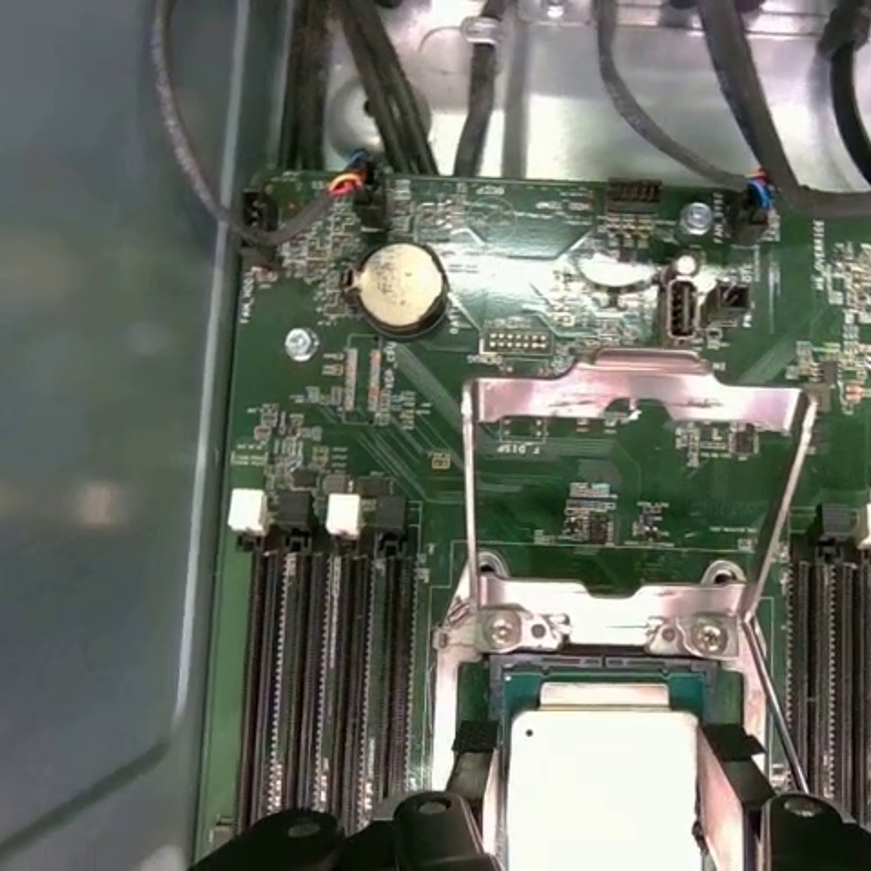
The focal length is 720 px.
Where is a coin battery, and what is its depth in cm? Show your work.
Position in the image: (400, 283)
Endpoints: (376, 250), (431, 329)
Apparent span = sqrt((431 - 376)^2 + (329 - 250)^2) = 96 px
Actual span: about 2.3 cm
Distance = focal length * actual span / apparent span = 720 * 2.3 / 96 = 17.2 cm
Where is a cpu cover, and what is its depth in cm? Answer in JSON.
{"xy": [639, 385], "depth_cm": 16.6}
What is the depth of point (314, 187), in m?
0.177
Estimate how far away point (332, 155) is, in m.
0.195
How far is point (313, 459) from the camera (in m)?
0.170
